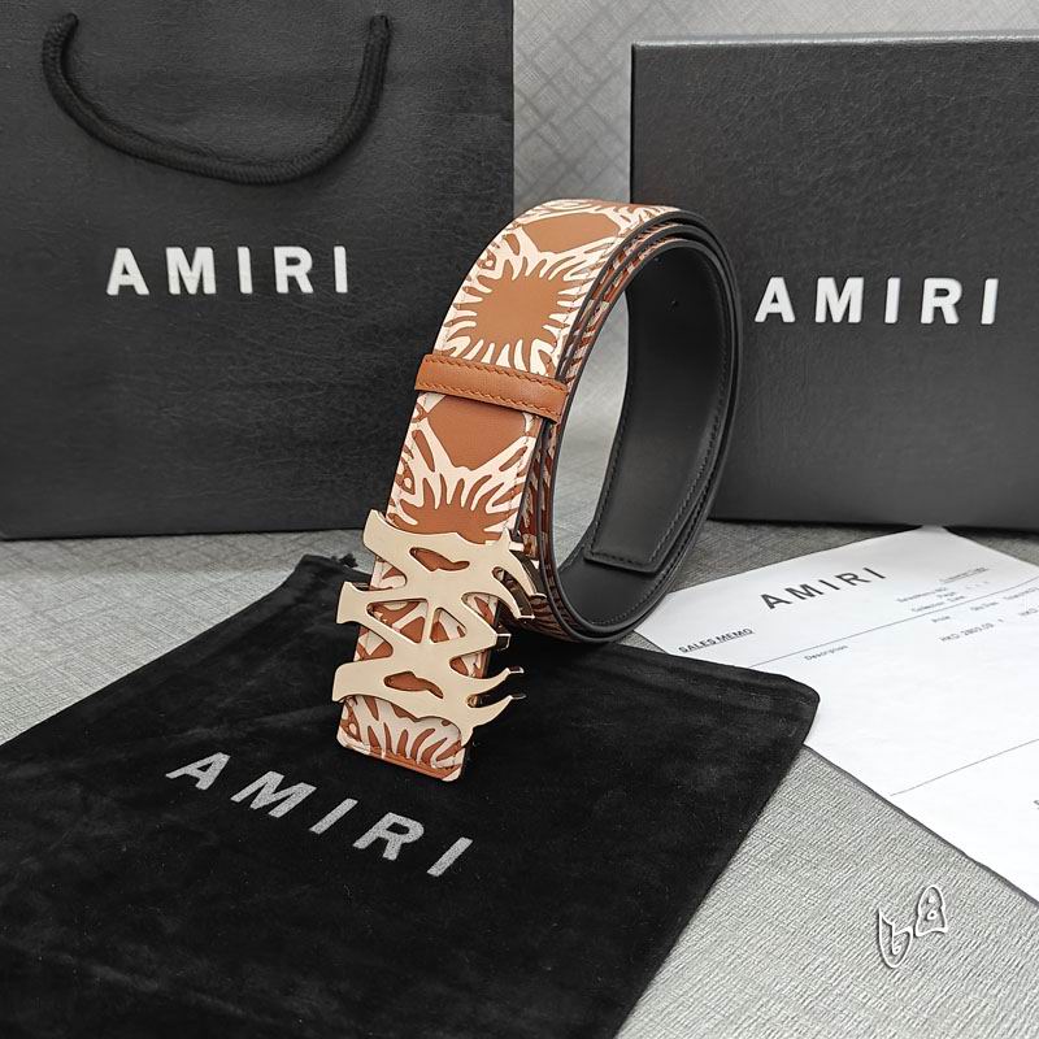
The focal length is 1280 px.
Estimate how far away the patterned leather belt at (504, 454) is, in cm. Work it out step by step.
Edge pixels: (643, 205), (449, 779)
Real span ~ 18.0 cm
Apparent span = sqrt((643 - 449)**2 + (779 - 205)**2) = 606 px
Distance = focal length * real span / apparent span = 1280 * 18.0 / 606 = 38.0 cm
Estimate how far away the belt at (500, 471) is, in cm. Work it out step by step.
Edge pixels: (642, 205), (447, 779)
Real span ~ 18.0 cm
Apparent span = sqrt((642 - 447)**2 + (779 - 205)**2) = 606 px
Distance = focal length * real span / apparent span = 1280 * 18.0 / 606 = 38.0 cm
